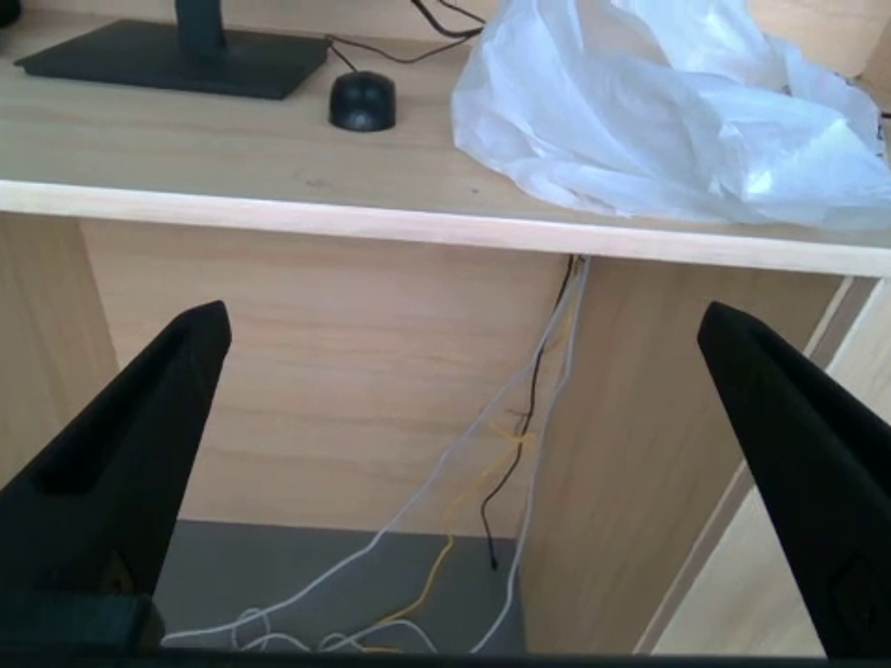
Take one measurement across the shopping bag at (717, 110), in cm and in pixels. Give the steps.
Actual size ≈ 29.4 cm
Edge pixels: (451, 97), (880, 119)
Apparent size = √((880 − 451)² + (119 − 97)²) = 430 px
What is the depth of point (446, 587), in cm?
112.1
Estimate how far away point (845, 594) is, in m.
0.082
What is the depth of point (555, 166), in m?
0.350
